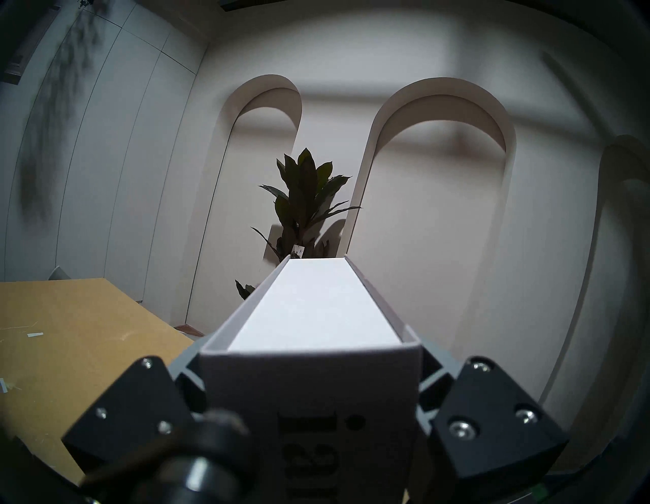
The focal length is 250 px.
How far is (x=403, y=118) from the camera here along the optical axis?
5.025ft

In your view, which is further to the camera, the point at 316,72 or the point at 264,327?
the point at 316,72

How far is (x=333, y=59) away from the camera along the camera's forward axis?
1.527m

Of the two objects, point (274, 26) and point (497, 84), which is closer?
point (497, 84)

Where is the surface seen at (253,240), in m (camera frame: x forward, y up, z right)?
(1.899, 0.081, -0.525)

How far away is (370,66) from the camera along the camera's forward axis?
1.433 meters

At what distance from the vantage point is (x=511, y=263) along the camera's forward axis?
44.30 inches

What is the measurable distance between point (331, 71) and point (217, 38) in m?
1.360

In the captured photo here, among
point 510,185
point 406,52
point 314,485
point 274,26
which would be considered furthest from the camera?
point 274,26

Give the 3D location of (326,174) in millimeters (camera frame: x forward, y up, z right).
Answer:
(1202, 374, 28)

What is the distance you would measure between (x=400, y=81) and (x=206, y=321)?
2.309 m

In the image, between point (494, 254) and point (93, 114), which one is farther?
point (93, 114)

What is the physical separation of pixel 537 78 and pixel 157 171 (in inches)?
109.71

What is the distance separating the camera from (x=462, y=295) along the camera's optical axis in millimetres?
1359

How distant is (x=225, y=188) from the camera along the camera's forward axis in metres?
2.042

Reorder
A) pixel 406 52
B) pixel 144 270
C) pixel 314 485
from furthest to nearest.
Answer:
pixel 144 270 > pixel 406 52 > pixel 314 485

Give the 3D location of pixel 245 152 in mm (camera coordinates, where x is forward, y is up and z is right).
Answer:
(1981, 812, -628)

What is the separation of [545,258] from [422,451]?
4.846 ft

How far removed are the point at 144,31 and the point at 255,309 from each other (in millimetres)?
2536

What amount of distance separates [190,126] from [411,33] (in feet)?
6.071

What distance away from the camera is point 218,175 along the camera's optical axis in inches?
81.60

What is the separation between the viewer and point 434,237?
4.709 feet

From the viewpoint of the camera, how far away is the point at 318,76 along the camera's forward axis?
1.563 meters
